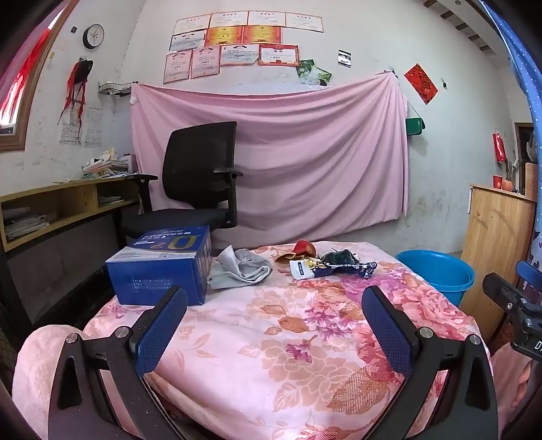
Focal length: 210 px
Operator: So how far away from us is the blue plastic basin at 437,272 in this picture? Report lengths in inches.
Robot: Around 20.2 inches.
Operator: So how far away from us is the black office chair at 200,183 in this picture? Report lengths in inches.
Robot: Around 41.3 inches.
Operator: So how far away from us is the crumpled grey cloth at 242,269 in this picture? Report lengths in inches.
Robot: Around 12.7 inches.
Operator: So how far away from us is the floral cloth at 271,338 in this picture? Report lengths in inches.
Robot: Around 7.7 inches.
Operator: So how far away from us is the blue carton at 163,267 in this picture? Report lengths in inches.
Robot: Around 9.6 inches.
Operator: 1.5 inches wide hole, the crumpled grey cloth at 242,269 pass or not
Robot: No
